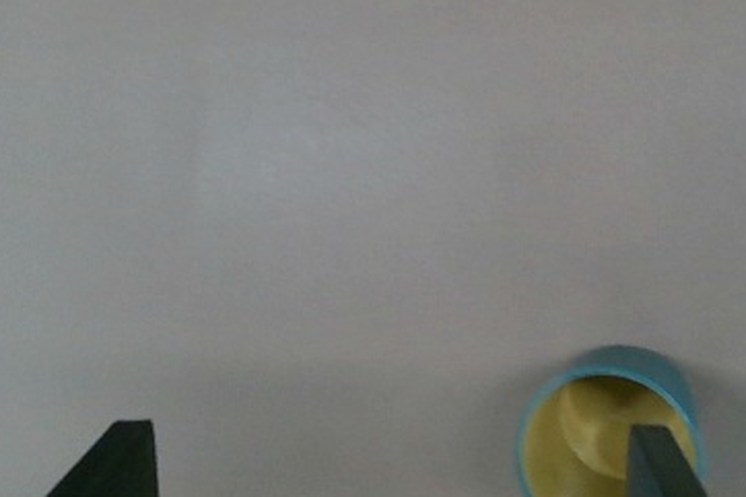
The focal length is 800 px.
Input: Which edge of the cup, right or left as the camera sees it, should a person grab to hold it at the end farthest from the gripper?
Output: right
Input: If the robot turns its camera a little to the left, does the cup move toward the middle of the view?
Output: no
